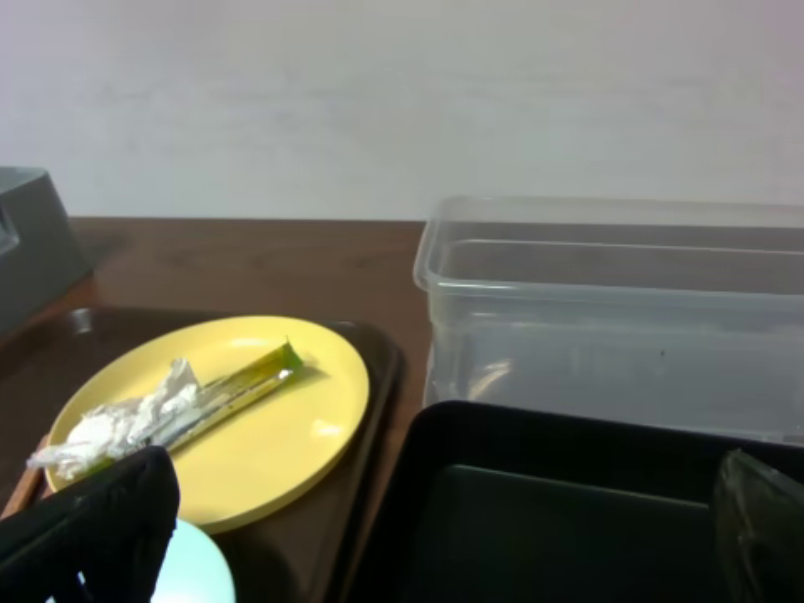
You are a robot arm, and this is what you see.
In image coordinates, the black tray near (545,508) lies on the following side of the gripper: right.
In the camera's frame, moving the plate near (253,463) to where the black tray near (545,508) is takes 162 millimetres to the right, 15 millimetres down and 27 millimetres back.
